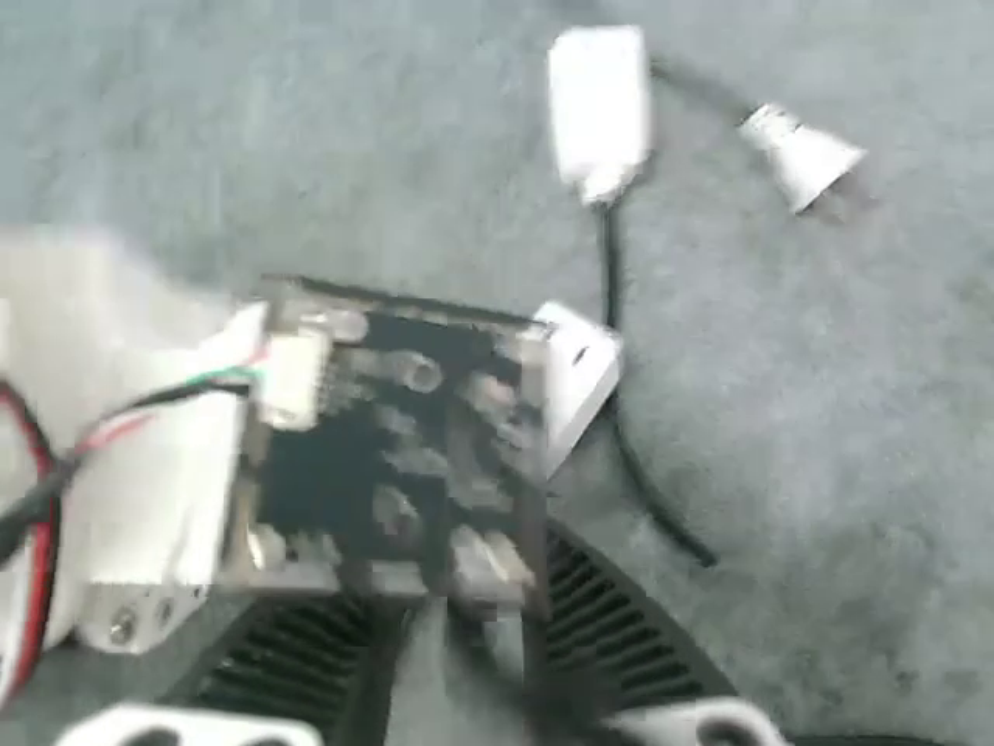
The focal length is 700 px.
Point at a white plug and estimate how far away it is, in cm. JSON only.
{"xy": [598, 62], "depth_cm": 25.8}
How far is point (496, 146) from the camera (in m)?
0.246
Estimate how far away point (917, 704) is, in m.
0.206
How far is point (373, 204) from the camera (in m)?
0.238
